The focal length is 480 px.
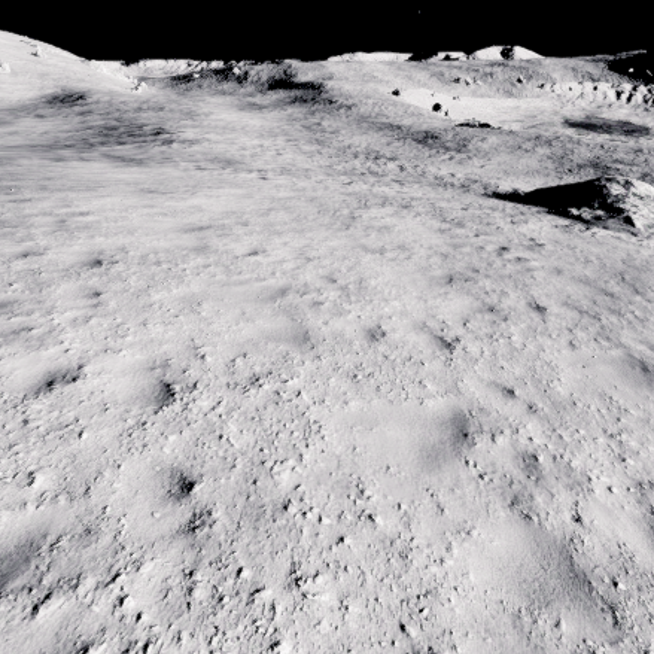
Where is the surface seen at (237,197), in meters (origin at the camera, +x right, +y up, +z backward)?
(-3.03, 4.43, -15.86)

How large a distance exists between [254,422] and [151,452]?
3.32 ft

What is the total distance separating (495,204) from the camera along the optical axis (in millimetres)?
25972

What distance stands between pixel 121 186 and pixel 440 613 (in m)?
14.6

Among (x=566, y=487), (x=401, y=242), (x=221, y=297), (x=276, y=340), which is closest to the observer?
(x=566, y=487)

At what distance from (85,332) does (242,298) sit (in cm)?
246

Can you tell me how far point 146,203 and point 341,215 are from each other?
6173mm

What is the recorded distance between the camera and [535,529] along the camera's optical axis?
13.5ft

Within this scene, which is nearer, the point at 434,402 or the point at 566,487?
the point at 566,487

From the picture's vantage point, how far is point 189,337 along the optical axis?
6.21m

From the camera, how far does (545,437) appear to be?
5390 millimetres

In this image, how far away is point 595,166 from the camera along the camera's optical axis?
49.0 meters

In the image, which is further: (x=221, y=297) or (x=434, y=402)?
(x=221, y=297)

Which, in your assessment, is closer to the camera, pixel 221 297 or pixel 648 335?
pixel 221 297

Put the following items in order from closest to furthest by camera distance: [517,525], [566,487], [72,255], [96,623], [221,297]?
[96,623] < [517,525] < [566,487] < [221,297] < [72,255]

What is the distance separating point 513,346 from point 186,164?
70.6 feet

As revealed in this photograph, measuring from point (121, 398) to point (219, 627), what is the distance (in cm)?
257

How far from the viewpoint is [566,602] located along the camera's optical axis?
11.6 ft

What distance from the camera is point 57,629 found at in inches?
111

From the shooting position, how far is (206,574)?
10.8ft

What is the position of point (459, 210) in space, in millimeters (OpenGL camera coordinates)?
(6049, 5377, -21493)

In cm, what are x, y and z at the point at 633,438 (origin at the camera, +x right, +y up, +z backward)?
(355, -127, -563)

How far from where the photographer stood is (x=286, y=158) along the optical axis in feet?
126
